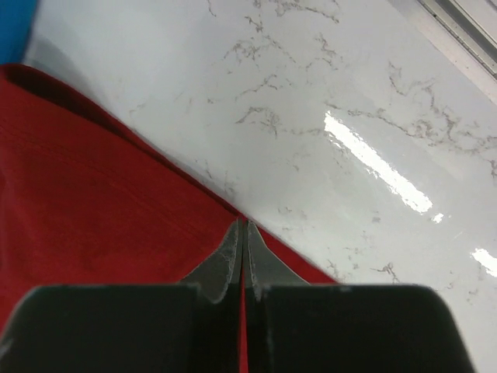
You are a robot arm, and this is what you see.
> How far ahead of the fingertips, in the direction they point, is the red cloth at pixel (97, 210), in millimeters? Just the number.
11
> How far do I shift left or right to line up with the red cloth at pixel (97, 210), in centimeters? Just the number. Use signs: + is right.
-7.4
